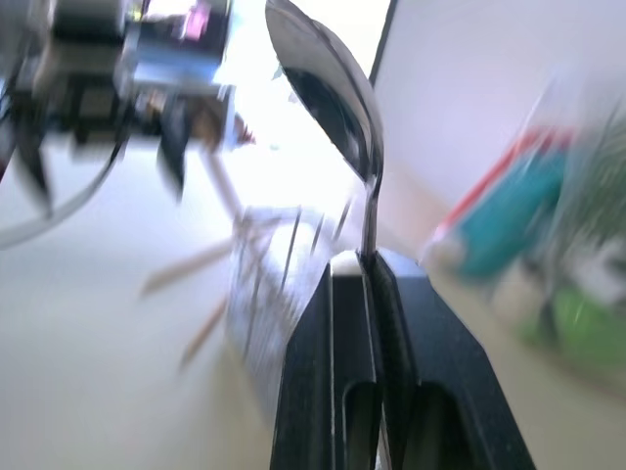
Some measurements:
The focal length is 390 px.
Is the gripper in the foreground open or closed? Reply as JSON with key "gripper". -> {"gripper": "closed"}
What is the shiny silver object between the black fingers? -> It is a metal spoon.
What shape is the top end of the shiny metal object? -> It is a rounded, elongated oval bowl shape.
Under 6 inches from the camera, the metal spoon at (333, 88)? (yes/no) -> yes
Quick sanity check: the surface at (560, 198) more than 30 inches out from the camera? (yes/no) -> no
